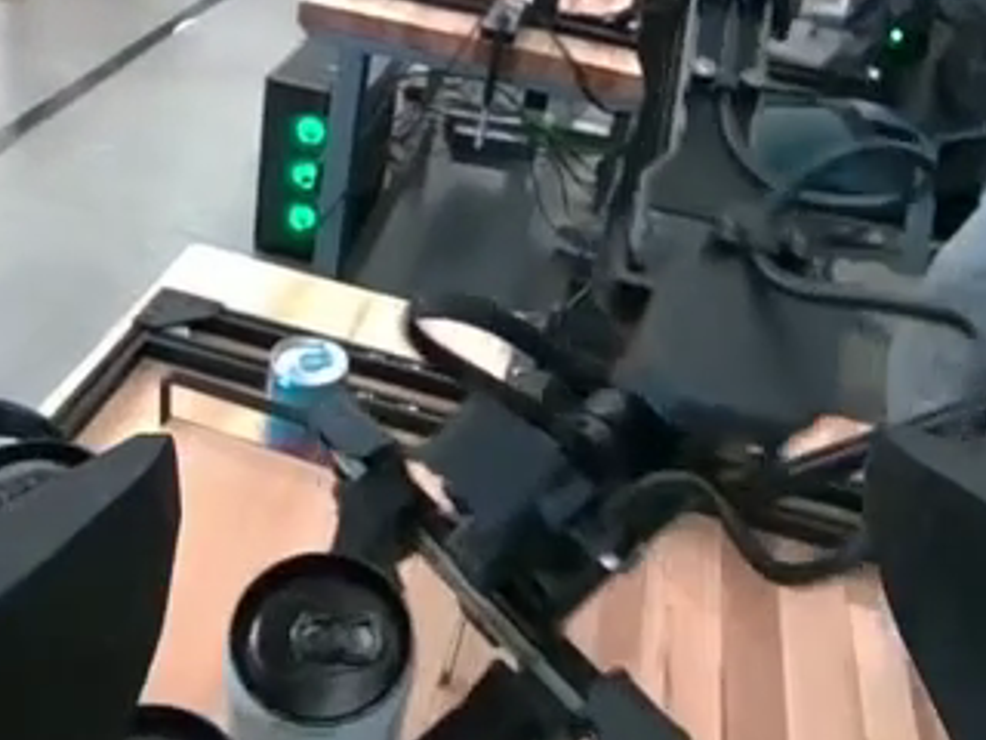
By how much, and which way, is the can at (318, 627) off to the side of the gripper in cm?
Left 4.3 cm.
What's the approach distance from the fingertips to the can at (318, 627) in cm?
Around 15.2 cm.
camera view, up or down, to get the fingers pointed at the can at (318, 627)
Down.
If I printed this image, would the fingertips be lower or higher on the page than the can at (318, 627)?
Higher.
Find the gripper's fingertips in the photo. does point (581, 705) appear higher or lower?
Lower.
